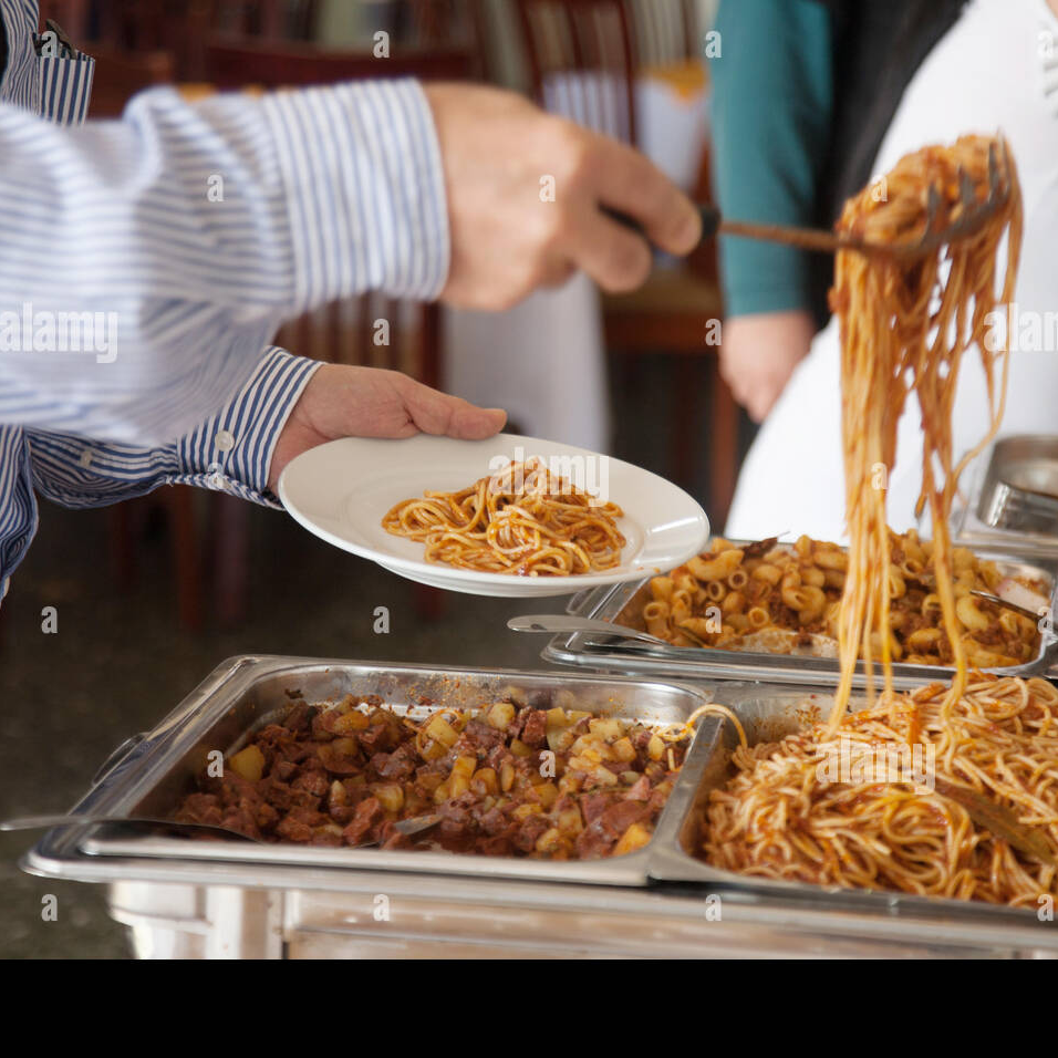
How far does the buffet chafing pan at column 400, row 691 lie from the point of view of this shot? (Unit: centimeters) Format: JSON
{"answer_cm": 114.6}
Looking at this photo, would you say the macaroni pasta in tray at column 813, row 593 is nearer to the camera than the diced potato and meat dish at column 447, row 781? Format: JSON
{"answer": false}
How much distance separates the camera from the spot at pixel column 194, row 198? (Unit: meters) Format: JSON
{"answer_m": 0.807}
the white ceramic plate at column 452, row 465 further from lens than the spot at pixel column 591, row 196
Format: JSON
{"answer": true}
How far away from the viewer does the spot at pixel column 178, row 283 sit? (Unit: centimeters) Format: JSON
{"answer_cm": 80.0}
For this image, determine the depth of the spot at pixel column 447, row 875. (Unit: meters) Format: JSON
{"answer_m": 0.937}
